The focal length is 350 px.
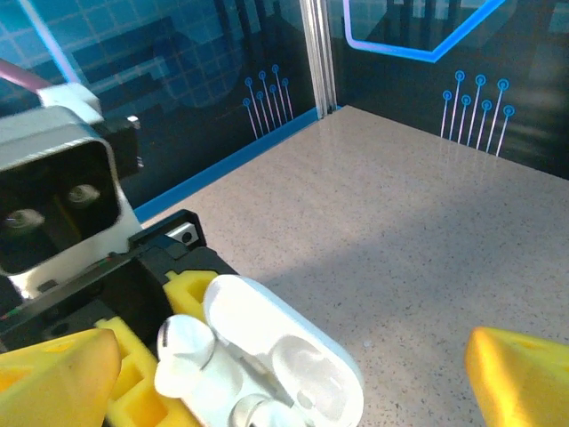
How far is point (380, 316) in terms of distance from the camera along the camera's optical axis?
0.434m

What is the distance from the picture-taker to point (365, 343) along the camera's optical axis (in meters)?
0.412

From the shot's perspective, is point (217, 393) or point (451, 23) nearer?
point (217, 393)

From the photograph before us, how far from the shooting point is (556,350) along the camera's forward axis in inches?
2.91

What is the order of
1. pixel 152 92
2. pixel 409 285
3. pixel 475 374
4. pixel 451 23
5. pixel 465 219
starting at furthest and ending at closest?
pixel 152 92 → pixel 451 23 → pixel 465 219 → pixel 409 285 → pixel 475 374

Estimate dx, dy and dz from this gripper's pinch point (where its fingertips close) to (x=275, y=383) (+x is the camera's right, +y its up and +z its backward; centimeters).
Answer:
(-0.5, -1.4, -0.9)

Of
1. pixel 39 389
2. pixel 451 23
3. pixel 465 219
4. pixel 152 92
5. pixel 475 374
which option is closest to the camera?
pixel 39 389

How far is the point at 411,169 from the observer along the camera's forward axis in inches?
24.81

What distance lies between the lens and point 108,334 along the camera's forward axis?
89 millimetres

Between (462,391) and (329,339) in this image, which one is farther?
(462,391)

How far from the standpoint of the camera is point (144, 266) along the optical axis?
0.459 ft

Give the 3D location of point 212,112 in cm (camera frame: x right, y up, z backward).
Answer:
(-15.5, 22.0, -73.1)

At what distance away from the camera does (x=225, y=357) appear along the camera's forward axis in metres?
0.106

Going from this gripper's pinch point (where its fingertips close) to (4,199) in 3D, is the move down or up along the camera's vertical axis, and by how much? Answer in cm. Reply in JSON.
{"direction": "up", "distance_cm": 3.9}

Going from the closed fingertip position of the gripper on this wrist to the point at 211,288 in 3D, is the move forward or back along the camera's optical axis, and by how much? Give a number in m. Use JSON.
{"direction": "forward", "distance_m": 0.022}

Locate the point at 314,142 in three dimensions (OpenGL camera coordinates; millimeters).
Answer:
(62, 162, -759)

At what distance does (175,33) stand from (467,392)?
0.691 m

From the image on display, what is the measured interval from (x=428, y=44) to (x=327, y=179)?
0.960 feet

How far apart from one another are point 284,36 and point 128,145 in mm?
725

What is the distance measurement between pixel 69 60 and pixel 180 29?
0.193 meters

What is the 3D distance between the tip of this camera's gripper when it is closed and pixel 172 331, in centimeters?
3.5

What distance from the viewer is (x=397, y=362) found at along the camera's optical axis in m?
0.389

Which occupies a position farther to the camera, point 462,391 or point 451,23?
point 451,23

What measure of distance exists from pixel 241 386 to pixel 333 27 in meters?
0.818

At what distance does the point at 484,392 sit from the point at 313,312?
38.1cm

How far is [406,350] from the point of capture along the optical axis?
1.304 ft

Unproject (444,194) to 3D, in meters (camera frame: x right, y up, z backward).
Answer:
(0.260, 0.037, -0.567)
